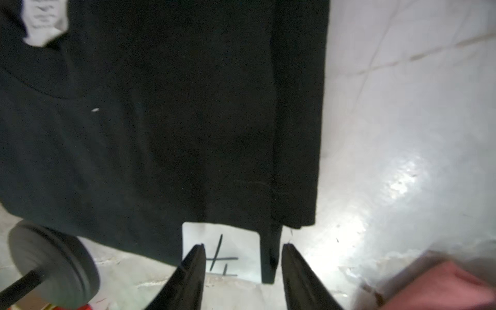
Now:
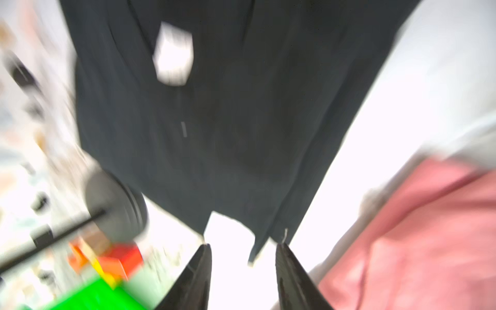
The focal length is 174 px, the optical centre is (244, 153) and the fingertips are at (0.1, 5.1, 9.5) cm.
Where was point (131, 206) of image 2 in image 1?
[70, 265]
